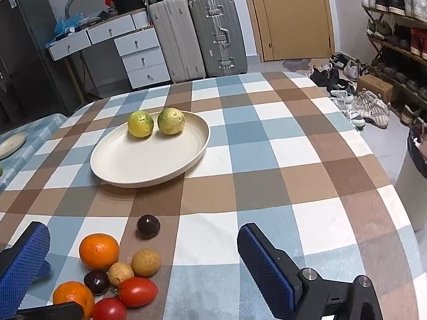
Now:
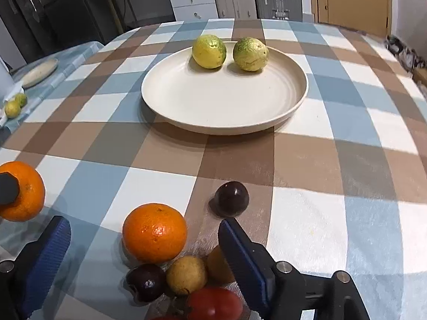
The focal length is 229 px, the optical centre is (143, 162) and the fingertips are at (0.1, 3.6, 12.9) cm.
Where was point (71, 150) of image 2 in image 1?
[44, 209]
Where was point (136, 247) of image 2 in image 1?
[87, 258]
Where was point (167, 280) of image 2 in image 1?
[108, 277]
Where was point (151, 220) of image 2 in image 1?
[93, 240]
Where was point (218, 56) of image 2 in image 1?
[146, 127]
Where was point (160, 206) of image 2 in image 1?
[101, 234]
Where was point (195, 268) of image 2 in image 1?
[123, 266]
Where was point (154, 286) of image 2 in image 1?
[101, 282]
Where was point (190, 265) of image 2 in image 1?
[119, 265]
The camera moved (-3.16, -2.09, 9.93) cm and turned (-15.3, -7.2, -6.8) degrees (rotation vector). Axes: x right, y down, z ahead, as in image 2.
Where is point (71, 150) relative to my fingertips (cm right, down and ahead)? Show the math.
Match in image 1: (44, 209)
Lens distortion: too large to triangulate
Depth ≈ 27.3 cm
Right of the camera ≈ -8.9 cm
Down from the camera ≈ -1.6 cm
Offset = (right, down, depth) − fingertips = (-8.9, -1.6, 27.3) − (0.1, 3.6, 12.9) = (-9.0, -5.2, 14.4) cm
Between the fingers? no
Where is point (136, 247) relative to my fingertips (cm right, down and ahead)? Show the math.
Match in image 1: (87, 258)
Lens distortion: too large to triangulate
Depth ≈ 13.2 cm
Right of the camera ≈ -0.4 cm
Down from the camera ≈ 5.2 cm
Offset = (right, down, depth) − fingertips = (-0.4, 5.2, 13.2) − (0.1, 3.6, 12.9) = (-0.5, 1.6, 0.3) cm
Between the fingers? maybe
